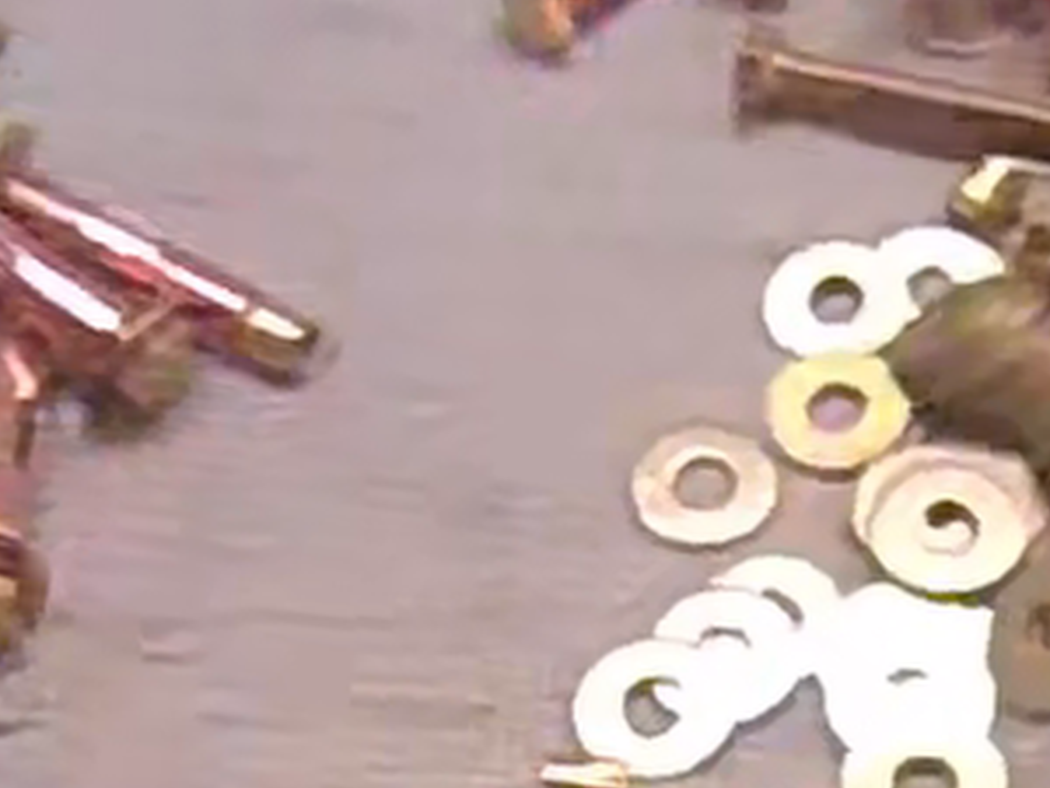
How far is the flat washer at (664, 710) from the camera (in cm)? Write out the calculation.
Edges: (570, 710), (737, 710)
Physical size ~ 2.2 cm
Size in the image = 737 - 570 = 167 px
Focal length ~ 2300 px
Distance from the camera = focal length * physical size / size in the image = 2300 * 2.2 / 167 = 30.3 cm
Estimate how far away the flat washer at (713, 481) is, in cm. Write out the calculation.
Edges: (627, 489), (779, 489)
Physical size ~ 2.2 cm
Size in the image = 779 - 627 = 152 px
Distance from the camera = focal length * physical size / size in the image = 2300 * 2.2 / 152 = 33.3 cm
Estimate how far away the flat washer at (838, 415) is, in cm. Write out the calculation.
Edges: (765, 417), (911, 417)
Physical size ~ 2.1 cm
Size in the image = 911 - 765 = 146 px
Distance from the camera = focal length * physical size / size in the image = 2300 * 2.1 / 146 = 33.1 cm
